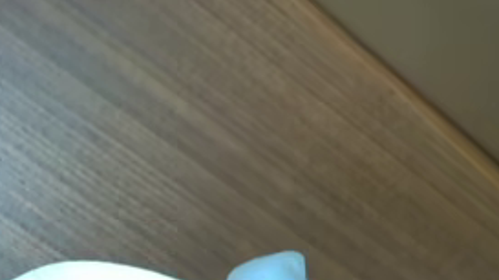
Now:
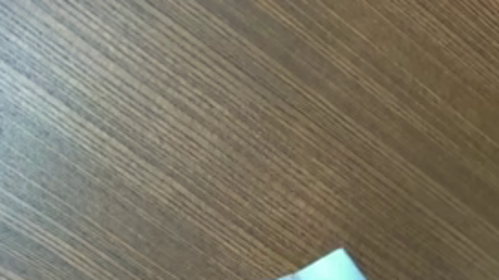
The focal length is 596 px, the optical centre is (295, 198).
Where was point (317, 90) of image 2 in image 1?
[260, 207]
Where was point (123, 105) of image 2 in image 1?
[76, 226]
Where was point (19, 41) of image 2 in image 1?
out of view
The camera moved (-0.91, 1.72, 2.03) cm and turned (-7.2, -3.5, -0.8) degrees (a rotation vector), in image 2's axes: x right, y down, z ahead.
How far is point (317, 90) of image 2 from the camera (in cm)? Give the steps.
Same point in image 1: (260, 207)
Lens distortion: small
Without the rotation = (260, 207) rotated by (7.2, 3.5, 0.8) degrees = (297, 132)
Disparity in y = 132 - 90 = 42 px
Pixels from centre = 132 - 198 = -66 px
Depth = (focal length * move down - pixels from centre * move ahead) / disparity = (596 * 1.72 - (-66) * 2.03) / 42 = (1025.12 - (-133.98)) / 42 = 1159.1 / 42 = 27.6 cm
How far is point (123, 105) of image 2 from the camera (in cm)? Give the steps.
Same point in image 1: (76, 226)
Lens distortion: small
Without the rotation = (76, 226) rotated by (7.2, 3.5, 0.8) degrees = (116, 148)
Disparity in y = 148 - 105 = 43 px
Pixels from centre = 148 - 198 = -50 px
Depth = (focal length * move down - pixels from centre * move ahead) / disparity = (596 * 1.72 - (-50) * 2.03) / 43 = (1025.12 - (-101.5)) / 43 = 1126.62 / 43 = 26.2 cm
